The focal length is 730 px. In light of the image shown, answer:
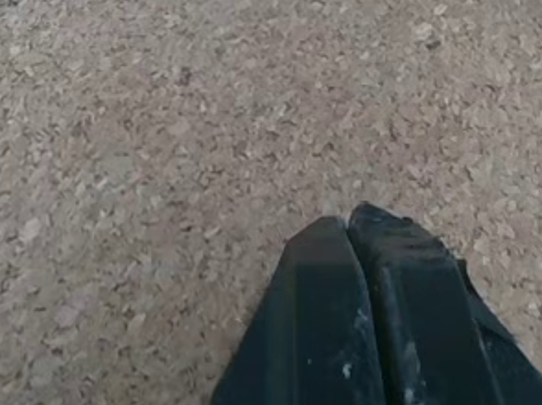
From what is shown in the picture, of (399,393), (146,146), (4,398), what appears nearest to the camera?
(399,393)

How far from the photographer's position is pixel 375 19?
0.131 metres

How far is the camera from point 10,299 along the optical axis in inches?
3.97

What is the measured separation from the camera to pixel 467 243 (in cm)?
10.7

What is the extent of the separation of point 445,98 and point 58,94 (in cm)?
6.5

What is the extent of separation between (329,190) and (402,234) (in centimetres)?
2.3

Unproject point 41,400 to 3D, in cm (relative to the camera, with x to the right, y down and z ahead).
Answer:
(-2.9, 2.5, 9.4)

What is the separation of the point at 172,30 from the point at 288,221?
44 mm

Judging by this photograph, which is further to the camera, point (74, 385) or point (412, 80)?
point (412, 80)

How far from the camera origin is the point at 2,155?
0.113 m

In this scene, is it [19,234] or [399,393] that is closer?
[399,393]

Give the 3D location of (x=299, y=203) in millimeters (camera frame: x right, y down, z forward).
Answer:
(4, 0, 110)

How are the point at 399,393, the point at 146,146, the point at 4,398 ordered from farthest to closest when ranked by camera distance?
the point at 146,146 → the point at 4,398 → the point at 399,393

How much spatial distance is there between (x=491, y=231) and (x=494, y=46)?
0.128 feet

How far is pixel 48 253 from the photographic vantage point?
0.343 feet

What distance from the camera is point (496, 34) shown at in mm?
131

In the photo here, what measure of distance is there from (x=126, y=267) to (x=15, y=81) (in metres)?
0.040

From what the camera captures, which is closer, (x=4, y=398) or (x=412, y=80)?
(x=4, y=398)

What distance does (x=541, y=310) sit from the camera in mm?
102

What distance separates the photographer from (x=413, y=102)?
0.121 meters

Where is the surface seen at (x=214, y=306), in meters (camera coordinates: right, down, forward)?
(-0.008, 0.014, 0.101)

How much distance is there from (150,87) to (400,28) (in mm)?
46

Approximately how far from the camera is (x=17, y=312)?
0.100 m
